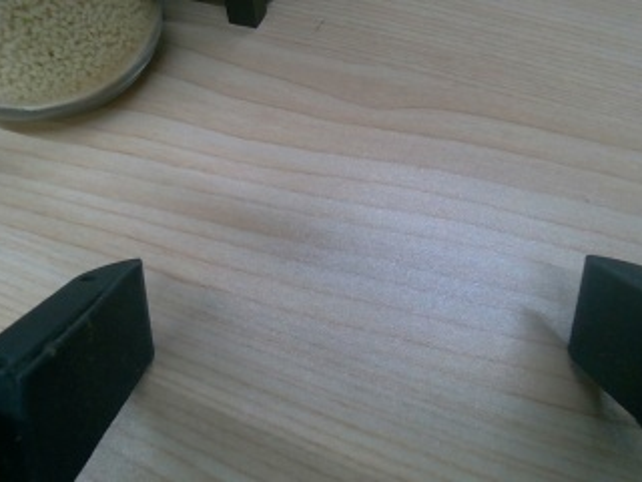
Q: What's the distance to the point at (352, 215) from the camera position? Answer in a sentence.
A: The point at (352, 215) lies at roughly 14.6 centimetres from the camera.
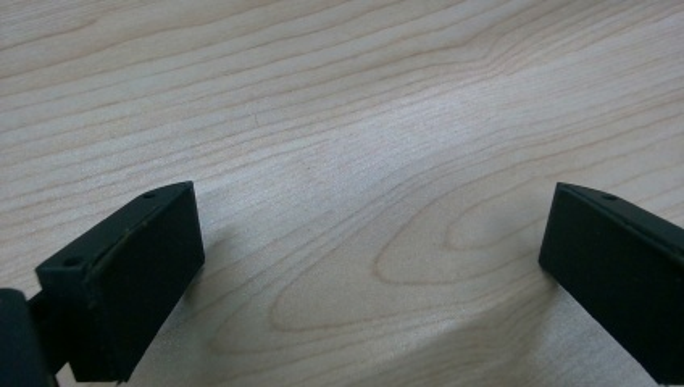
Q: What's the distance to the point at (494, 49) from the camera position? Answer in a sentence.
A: The point at (494, 49) lies at roughly 15.4 centimetres from the camera.
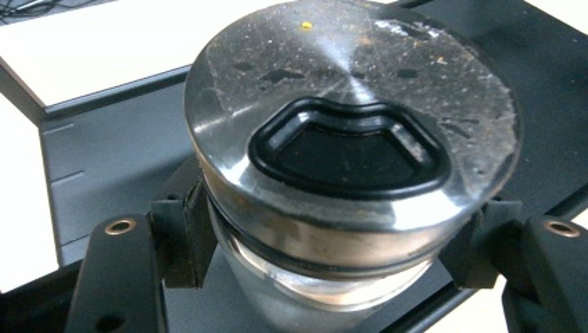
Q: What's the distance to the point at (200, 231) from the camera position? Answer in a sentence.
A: The point at (200, 231) lies at roughly 8.1 centimetres from the camera.
